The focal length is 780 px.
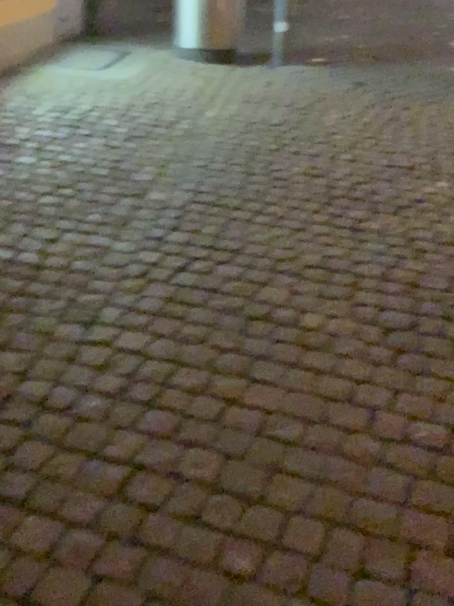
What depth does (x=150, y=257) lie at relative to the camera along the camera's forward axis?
9.43ft

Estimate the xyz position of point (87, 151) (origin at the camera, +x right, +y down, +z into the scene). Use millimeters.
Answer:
(-697, -757, 3889)

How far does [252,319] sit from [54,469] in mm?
881

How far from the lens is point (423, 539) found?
1.67m

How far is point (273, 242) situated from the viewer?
303 cm

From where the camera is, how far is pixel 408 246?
3.06 m

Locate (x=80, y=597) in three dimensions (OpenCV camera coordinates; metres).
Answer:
(-0.28, 0.57, 1.51)

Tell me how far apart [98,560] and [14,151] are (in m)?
2.66

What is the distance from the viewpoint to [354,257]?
116 inches

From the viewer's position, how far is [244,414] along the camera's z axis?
205 cm

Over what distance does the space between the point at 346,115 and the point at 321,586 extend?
3663mm

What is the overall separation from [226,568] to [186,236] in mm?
1684

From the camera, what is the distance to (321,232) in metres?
3.15

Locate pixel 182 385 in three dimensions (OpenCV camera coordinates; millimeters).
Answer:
(-122, 227, 2157)

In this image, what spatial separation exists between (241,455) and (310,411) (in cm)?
26

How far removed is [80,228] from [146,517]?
162cm

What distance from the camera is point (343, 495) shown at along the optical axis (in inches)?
70.5

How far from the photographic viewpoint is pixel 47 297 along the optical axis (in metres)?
2.56
